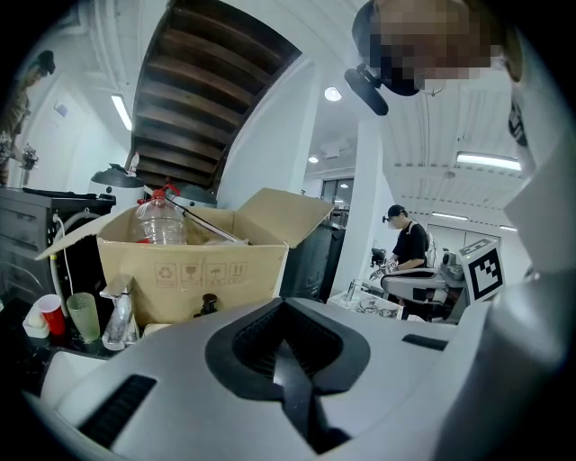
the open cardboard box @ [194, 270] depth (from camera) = 28.7 centimeters
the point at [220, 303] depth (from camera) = 35.2 centimeters
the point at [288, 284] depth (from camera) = 100.4 centimeters
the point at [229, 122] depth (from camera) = 120.7 centimeters
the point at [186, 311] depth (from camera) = 29.1 centimeters
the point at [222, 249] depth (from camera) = 31.7 centimeters
